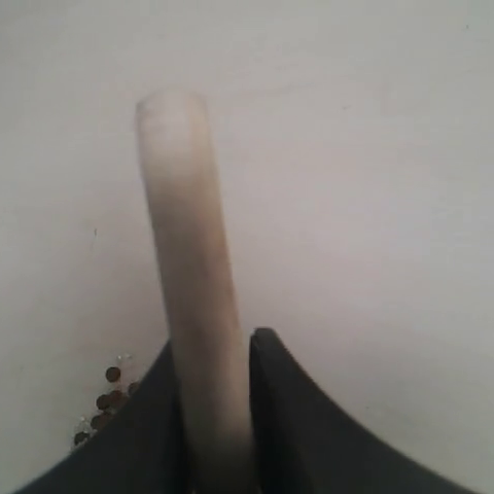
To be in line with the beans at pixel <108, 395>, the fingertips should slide 5.4 centimetres to the left.
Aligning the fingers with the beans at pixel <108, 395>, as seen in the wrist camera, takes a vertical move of 9.8 centimetres down.
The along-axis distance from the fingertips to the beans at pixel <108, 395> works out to 11.4 centimetres.
